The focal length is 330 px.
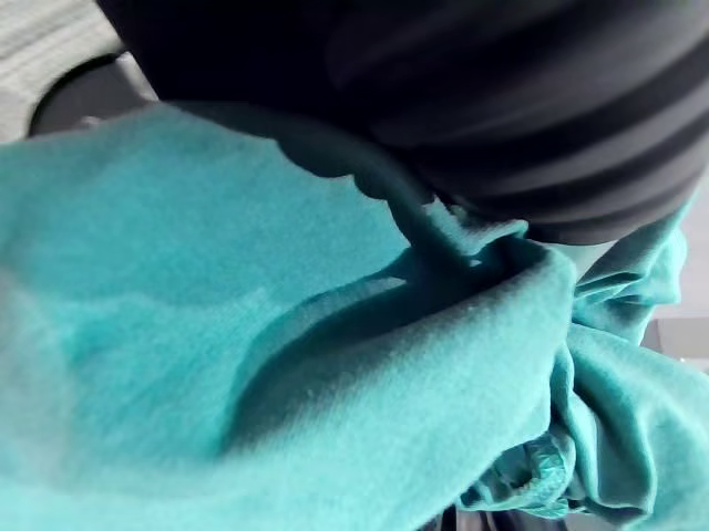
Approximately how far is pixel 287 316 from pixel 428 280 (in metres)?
0.030

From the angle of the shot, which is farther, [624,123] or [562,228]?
[562,228]

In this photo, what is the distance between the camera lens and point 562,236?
0.070 meters

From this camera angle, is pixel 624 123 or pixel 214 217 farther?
pixel 214 217

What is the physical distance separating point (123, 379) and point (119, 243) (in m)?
0.028

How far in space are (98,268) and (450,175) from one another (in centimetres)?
7.2

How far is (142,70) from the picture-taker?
0.273 feet

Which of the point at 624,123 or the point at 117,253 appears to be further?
the point at 117,253

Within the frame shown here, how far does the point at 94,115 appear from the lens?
16.1 centimetres

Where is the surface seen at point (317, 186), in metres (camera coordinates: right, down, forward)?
(-0.010, -0.019, 0.070)

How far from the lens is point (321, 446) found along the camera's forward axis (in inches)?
2.30

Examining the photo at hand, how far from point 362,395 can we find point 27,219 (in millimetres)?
77

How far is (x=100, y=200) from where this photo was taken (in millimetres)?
71

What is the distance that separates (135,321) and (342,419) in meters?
0.044

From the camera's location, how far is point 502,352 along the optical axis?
6.6 centimetres

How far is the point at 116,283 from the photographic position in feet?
0.221

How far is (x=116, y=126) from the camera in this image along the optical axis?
0.253 feet

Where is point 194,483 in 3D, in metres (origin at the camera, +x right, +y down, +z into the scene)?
(-0.028, 0.034, 0.055)

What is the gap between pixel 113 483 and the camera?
0.179 feet

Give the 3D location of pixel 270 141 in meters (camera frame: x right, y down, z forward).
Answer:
(-0.020, -0.029, 0.073)

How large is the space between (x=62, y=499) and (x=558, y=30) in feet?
0.323
